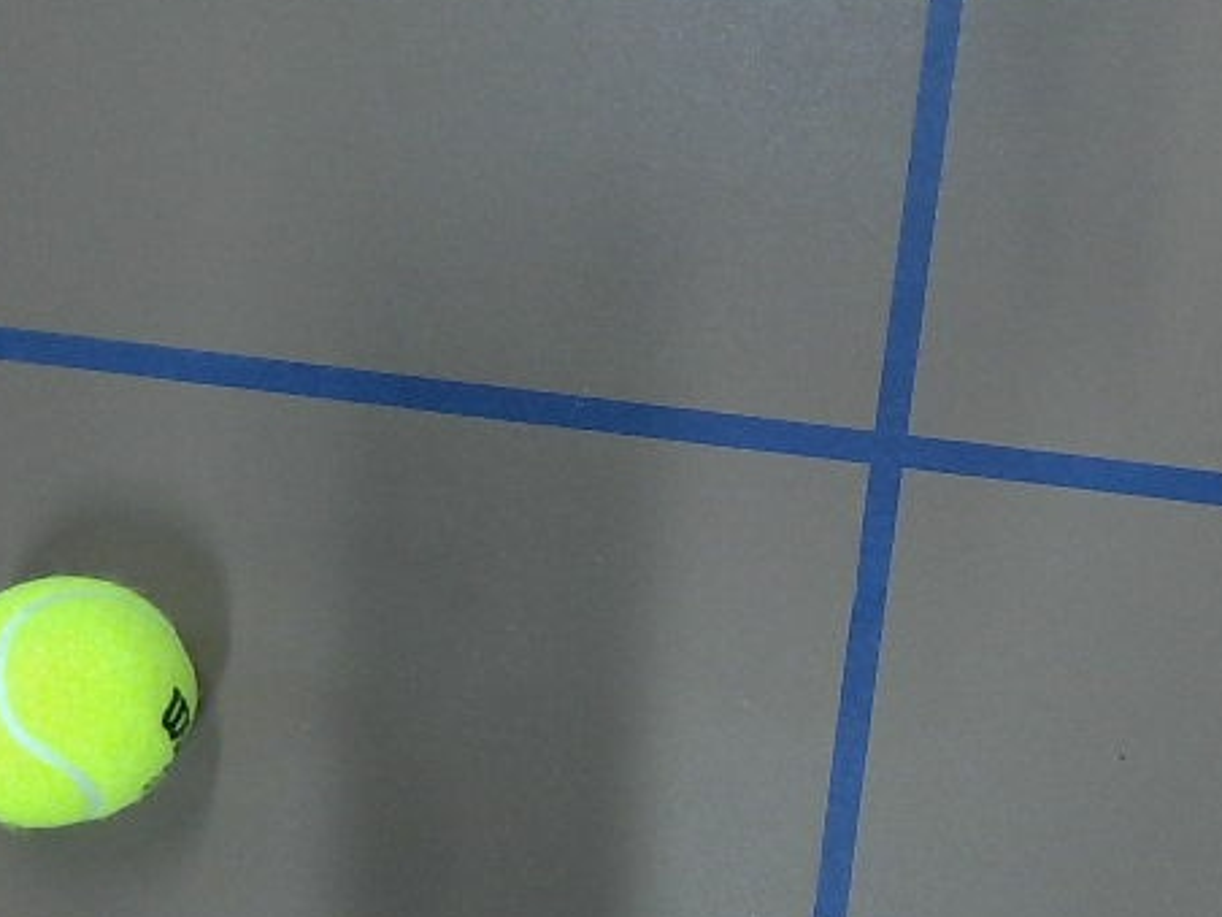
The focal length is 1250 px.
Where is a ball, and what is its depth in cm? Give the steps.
Pixel: (55, 710)
Edges: (0, 592), (110, 812)
Apparent size = sqrt((110 - 0)^2 + (812 - 592)^2) = 246 px
Physical size ≈ 6.5 cm
Distance = focal length * physical size / apparent size = 1250 * 6.5 / 246 = 33.0 cm
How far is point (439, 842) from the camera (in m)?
0.381
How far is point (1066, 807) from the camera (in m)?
0.379
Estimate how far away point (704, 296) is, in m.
0.380
